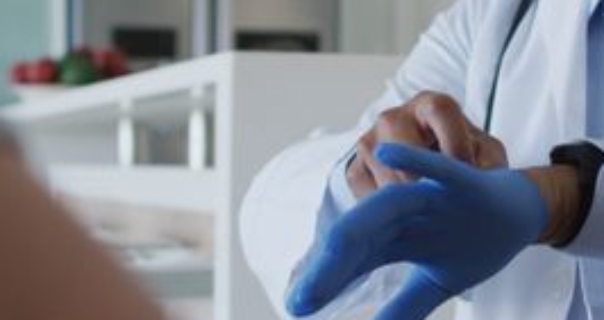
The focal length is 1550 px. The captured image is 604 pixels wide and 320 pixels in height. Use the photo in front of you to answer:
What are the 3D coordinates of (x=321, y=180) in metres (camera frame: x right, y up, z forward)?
(0.02, -0.02, 1.27)

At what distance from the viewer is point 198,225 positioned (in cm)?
314

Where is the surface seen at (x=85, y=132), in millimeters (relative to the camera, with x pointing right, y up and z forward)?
(-607, 75, 4454)

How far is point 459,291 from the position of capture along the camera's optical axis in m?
1.01

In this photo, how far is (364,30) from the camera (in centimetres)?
539

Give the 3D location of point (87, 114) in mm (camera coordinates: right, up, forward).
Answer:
(-479, 101, 3553)

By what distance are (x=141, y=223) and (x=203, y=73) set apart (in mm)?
1660

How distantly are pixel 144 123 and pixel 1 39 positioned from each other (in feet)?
5.13

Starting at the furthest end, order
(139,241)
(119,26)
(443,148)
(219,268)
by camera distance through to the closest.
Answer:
(119,26)
(139,241)
(219,268)
(443,148)

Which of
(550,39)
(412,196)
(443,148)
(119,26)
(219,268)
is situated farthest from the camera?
(119,26)

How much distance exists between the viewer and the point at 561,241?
3.34ft

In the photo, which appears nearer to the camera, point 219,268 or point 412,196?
point 412,196

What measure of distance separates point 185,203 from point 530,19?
3.73 ft

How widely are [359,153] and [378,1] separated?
168 inches

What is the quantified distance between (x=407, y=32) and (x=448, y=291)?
4.37 meters

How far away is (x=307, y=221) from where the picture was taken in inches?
50.2

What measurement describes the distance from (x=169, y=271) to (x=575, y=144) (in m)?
1.37

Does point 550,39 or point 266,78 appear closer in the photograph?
point 550,39

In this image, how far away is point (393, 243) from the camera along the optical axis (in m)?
0.97

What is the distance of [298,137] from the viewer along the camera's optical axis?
195cm

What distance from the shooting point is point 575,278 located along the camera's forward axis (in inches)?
48.8

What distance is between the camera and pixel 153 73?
96.6 inches
